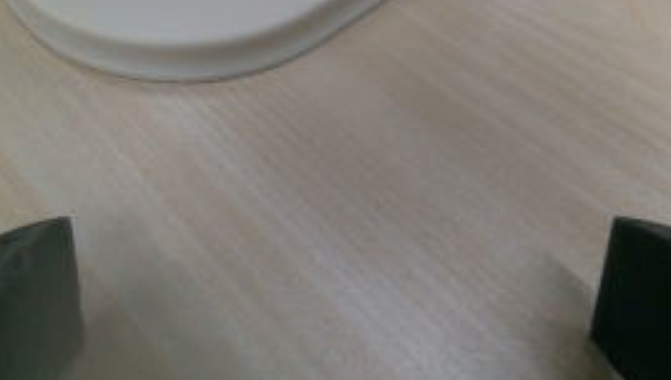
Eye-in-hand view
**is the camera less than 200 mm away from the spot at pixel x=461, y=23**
Yep.

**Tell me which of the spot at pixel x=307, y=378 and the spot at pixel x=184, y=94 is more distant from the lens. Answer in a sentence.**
I'd go with the spot at pixel x=184, y=94.

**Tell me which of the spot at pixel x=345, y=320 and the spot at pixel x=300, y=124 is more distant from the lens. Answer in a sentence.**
The spot at pixel x=300, y=124 is deeper.

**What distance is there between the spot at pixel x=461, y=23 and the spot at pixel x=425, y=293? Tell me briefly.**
About 72 mm apart.

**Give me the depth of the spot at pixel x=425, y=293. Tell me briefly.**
106 mm, roughly.

